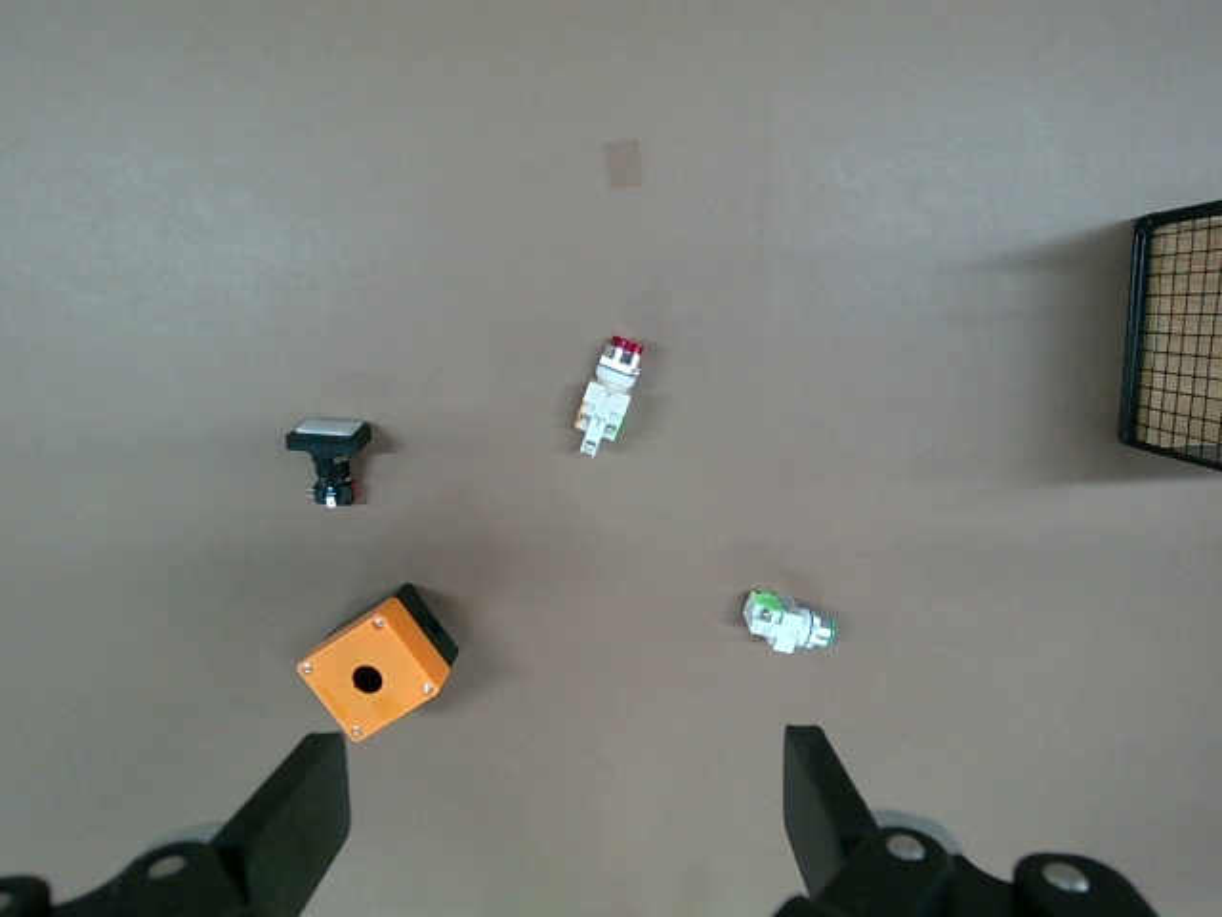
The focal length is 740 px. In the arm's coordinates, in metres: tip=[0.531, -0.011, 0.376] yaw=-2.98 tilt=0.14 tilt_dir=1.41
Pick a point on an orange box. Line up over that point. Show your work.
Orange box: at (388, 660)
Going straight down, the gripper lands at: (625, 437)
Error right in the picture ≈ -0.164 m
Error up in the picture ≈ -0.141 m
Picture right, in the arm's axes = (cos(yaw), sin(yaw)) = (cos(-2.98), sin(-2.98)) = (-0.987, -0.161)
Picture up, in the arm's axes = (-sin(yaw), cos(yaw)) = (0.161, -0.987)
Move = error right × picture right + error up × picture up = -0.164 × (-0.987, -0.161) + (-0.141) × (0.161, -0.987) = (0.139, 0.166) m
New position = tip + move = (0.531, -0.011) + (0.139, 0.166) = (0.670, 0.155) m
Length of the move = √(0.139² + 0.166²) = 0.217 m
Lined up already (within 0.02 m)? 0.217 ≥ 0.02, so no
